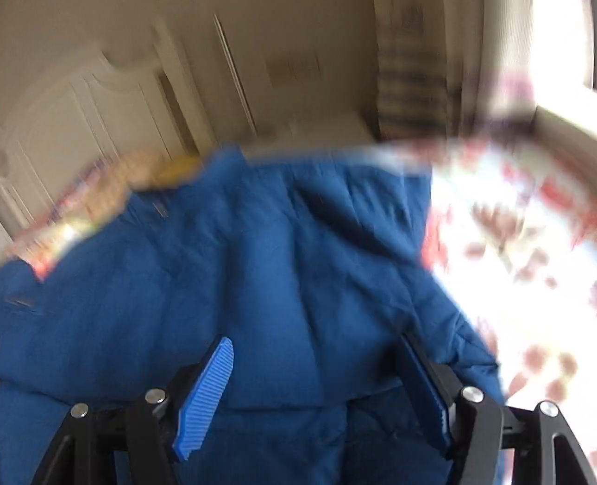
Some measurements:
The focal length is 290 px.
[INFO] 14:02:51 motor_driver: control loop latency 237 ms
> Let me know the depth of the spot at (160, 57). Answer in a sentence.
The camera sees the spot at (160, 57) at a depth of 76.8 cm.
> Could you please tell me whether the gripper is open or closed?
The gripper is open, with a wide gap between its two fingers.
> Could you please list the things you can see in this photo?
I can see a dark blue garment, a bed with a floral cover, a pale headboard, a curtain and the gripper's two fingers.
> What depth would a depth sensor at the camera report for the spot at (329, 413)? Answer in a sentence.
Judging by eye, the spot at (329, 413) is 10.9 cm from the camera.
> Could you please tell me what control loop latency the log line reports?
The log line reports a control loop latency of 237 ms.
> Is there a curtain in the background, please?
Yes, there is a curtain in the background.
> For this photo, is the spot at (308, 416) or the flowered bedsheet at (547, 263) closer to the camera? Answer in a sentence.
From the camera's viewpoint, the closer of the spot at (308, 416) and the flowered bedsheet at (547, 263) is the spot at (308, 416).
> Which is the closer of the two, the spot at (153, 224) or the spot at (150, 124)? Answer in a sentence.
For the spot at (153, 224) versus the spot at (150, 124), closer to the camera is the spot at (153, 224).
